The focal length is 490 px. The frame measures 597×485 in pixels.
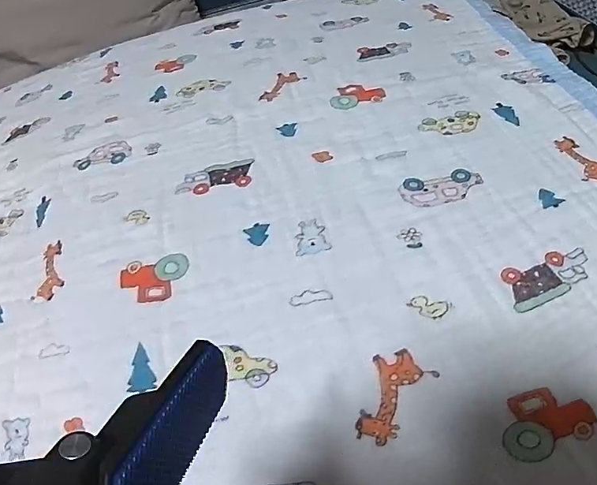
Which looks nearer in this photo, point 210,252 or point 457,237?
point 457,237

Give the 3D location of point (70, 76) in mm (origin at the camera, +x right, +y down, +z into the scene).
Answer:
(-285, -187, 516)

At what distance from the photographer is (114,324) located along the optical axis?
0.869 ft

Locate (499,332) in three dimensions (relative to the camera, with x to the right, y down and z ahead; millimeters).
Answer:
(97, 46, 221)

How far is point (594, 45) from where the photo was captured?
0.96 m

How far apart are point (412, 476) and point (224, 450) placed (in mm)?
84

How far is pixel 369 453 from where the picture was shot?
0.19 meters

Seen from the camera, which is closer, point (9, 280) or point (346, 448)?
point (346, 448)

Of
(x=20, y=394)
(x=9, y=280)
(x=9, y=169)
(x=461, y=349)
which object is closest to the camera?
(x=461, y=349)

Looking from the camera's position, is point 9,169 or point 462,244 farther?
point 9,169

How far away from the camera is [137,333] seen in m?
0.26

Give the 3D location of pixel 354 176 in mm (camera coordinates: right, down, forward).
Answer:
(36, -43, 315)

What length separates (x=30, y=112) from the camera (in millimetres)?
471

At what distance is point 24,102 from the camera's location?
49.2cm

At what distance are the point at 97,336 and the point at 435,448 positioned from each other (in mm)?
190

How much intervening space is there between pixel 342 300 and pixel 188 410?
162mm

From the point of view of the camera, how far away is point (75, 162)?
0.38 meters

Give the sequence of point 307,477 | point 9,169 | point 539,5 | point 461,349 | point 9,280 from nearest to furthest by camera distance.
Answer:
point 307,477 < point 461,349 < point 9,280 < point 9,169 < point 539,5

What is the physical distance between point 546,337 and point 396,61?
0.980ft

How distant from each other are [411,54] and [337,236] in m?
0.24

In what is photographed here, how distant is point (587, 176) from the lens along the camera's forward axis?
0.924 feet

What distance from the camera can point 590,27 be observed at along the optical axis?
3.042ft
